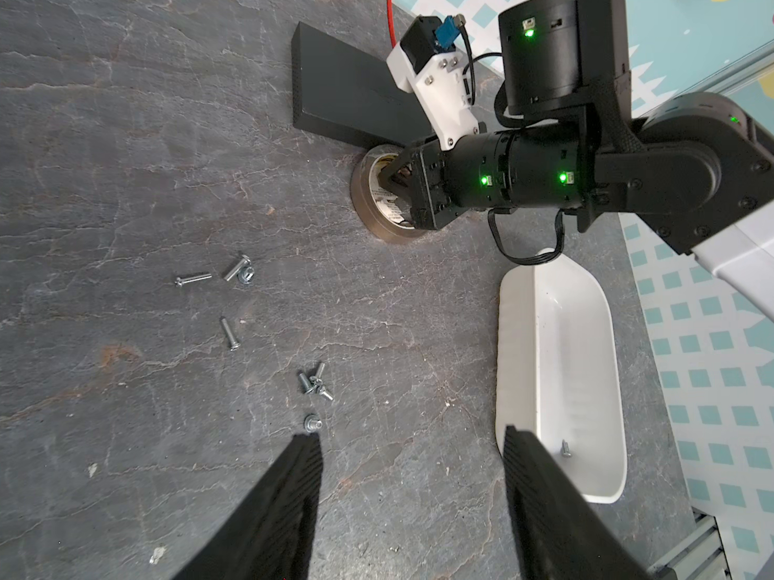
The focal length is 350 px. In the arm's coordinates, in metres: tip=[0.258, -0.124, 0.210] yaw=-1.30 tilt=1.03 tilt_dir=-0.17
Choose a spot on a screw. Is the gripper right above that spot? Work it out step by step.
Screw: pixel (233, 341)
Going straight down, the gripper lands at: (243, 435)
Gap right in the picture ≈ -0.017 m
Gap up in the picture ≈ 0.058 m
Picture right, in the arm's axes = (cos(yaw), sin(yaw)) = (cos(-1.30), sin(-1.30)) = (0.267, -0.964)
Picture up, in the arm's axes = (-sin(yaw), cos(yaw)) = (0.964, 0.267)
Move = gap right × picture right + gap up × picture up = -0.017 × (0.267, -0.964) + 0.058 × (0.964, 0.267) = (0.051, 0.032) m
Goal = tip + move = (0.258, -0.124) + (0.051, 0.032) = (0.309, -0.092) m
Length of the move = √(0.051² + 0.032²) = 0.060 m
Lined up (within 0.02 m)? 0.060 ≥ 0.02, so no
